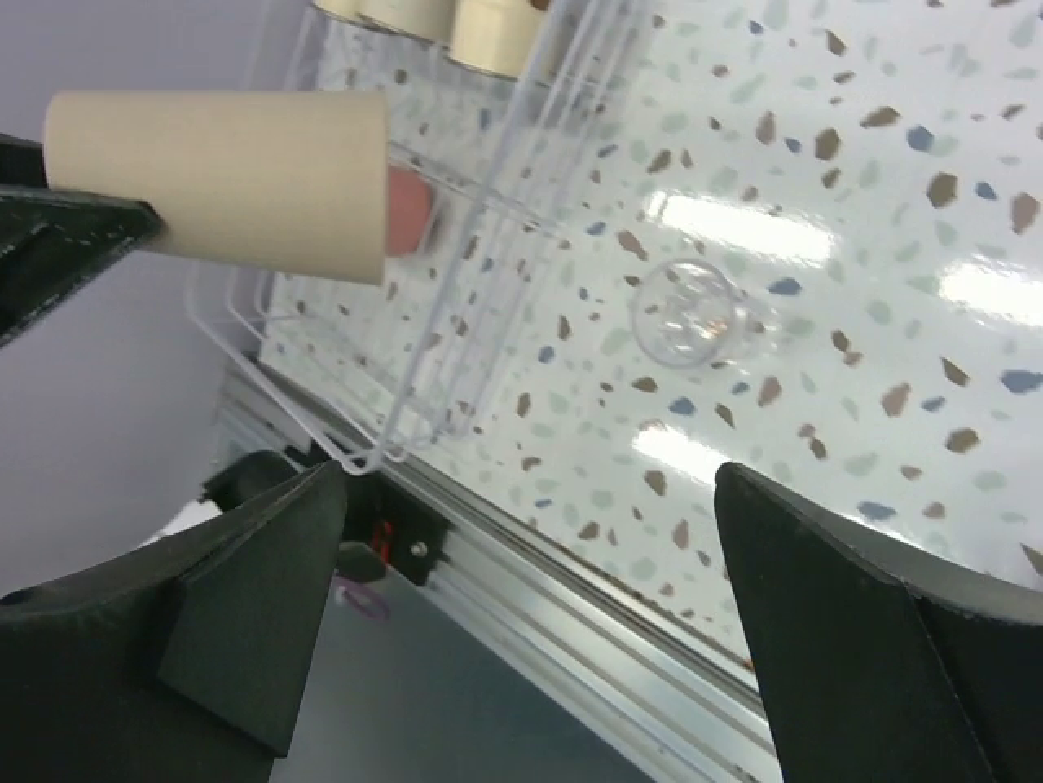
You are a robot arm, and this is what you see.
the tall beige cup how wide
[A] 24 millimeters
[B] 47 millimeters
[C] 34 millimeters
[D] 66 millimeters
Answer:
D
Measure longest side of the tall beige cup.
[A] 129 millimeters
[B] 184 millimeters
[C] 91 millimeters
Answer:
A
